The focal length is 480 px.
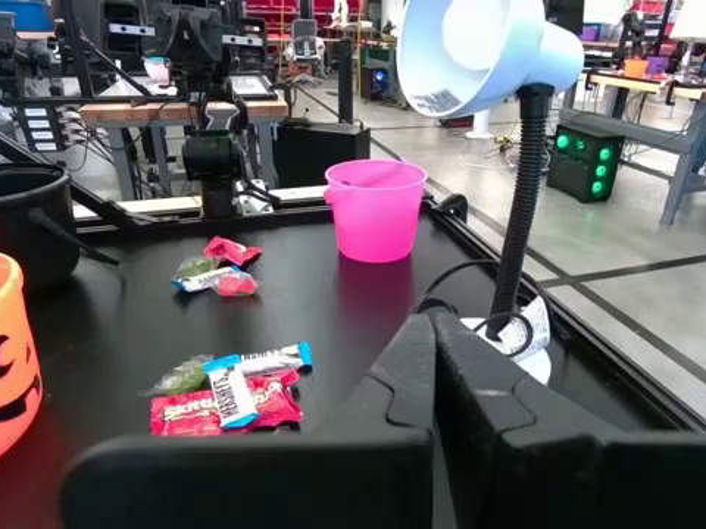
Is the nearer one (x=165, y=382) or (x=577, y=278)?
(x=165, y=382)

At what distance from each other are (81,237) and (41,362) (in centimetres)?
31.0

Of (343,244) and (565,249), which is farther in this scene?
(565,249)

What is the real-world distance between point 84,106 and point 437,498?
6.704 feet

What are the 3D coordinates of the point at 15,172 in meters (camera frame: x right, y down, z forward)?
(-0.442, -0.121, 0.647)

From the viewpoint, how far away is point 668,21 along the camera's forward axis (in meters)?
3.206

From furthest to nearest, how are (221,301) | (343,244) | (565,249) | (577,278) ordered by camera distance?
(565,249) → (577,278) → (343,244) → (221,301)

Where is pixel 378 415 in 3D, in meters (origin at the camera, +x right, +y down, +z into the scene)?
(0.003, 0.020, 0.062)

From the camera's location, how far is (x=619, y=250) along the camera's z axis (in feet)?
8.623

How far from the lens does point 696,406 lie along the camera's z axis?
5.054 feet

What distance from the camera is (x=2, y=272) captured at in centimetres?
40.0

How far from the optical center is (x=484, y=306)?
1.897 ft

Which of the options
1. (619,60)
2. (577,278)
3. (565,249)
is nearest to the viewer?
(577,278)

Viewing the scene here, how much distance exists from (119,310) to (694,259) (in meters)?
2.919

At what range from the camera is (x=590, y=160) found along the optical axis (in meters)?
3.181

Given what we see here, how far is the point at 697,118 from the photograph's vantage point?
273.6cm

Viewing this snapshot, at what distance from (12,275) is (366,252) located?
1.352ft

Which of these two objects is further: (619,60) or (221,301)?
(619,60)

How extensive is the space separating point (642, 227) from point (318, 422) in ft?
10.363

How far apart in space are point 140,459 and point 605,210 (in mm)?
3605

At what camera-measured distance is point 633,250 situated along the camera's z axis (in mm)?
2626

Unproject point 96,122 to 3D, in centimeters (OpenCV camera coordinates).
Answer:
(-97.3, -54.0, 186.0)

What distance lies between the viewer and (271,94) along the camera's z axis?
216.2 cm
